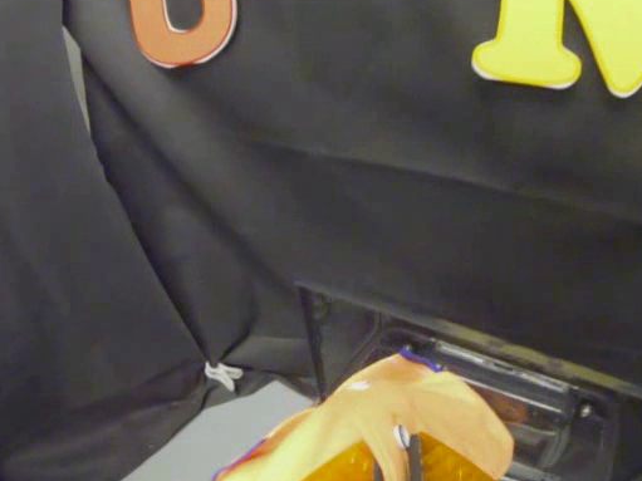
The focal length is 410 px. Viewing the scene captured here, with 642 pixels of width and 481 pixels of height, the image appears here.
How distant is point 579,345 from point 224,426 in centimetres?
102.6

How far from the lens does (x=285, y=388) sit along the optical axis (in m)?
1.23

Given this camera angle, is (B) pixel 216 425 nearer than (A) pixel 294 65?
No

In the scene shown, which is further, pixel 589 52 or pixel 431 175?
pixel 431 175

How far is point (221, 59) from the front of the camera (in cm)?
56.8

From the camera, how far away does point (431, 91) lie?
1.457 feet

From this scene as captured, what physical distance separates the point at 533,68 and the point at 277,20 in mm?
338

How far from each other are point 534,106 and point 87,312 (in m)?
1.02

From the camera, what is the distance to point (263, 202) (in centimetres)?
75.1

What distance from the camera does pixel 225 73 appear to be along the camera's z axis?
58.4 centimetres

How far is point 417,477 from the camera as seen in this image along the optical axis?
96mm

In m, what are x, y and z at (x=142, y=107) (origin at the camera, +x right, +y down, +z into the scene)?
(-0.361, -0.300, 0.696)

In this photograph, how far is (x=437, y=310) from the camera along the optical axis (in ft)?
2.32

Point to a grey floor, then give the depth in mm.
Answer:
(179, 472), 942 mm

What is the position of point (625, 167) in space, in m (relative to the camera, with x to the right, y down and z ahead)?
(0.340, -0.108, 0.363)

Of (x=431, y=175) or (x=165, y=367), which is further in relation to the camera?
(x=165, y=367)

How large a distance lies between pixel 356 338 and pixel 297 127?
385 mm

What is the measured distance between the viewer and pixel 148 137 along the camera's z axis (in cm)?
75.7

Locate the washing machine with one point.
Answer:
[557, 422]
